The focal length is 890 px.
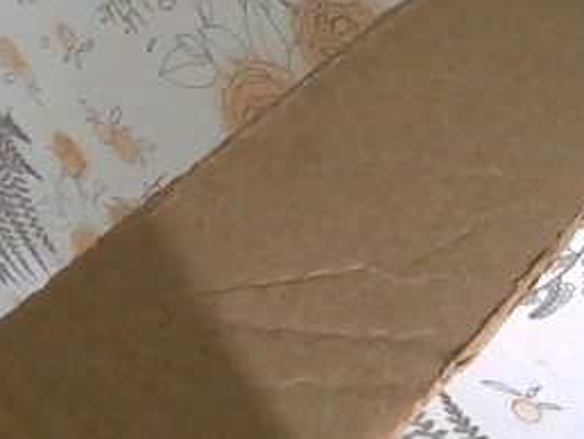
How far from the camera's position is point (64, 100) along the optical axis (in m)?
0.316

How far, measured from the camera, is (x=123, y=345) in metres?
0.097

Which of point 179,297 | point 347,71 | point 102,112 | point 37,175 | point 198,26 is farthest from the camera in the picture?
point 37,175

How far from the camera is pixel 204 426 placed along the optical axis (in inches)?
3.81

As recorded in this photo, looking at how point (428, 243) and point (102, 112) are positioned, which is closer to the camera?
point (428, 243)

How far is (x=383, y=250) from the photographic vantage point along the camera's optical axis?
115 mm

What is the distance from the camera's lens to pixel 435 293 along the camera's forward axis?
0.115 meters

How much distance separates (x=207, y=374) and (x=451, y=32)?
0.068 meters

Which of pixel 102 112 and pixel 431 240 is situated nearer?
pixel 431 240

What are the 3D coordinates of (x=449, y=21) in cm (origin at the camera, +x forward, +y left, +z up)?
(13.9, -2.4, 3.0)

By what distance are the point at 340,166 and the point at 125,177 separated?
0.694 ft

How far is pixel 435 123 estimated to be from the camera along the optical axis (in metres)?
0.128

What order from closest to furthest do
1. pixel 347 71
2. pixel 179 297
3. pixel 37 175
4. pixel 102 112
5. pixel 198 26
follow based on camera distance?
pixel 179 297 → pixel 347 71 → pixel 198 26 → pixel 102 112 → pixel 37 175

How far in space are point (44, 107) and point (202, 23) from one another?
0.107 metres

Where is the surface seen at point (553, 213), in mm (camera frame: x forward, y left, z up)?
(129, -36, 1)

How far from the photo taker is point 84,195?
0.347 meters

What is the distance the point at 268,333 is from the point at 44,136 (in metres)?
0.259

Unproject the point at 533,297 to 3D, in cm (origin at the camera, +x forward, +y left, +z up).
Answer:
(22.7, -5.9, -1.9)

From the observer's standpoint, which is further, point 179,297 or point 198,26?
point 198,26

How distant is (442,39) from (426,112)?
0.58 inches

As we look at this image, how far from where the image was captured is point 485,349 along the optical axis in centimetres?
24.9

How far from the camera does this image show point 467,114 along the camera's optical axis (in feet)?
0.430

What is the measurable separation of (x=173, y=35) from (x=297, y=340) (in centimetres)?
17.0
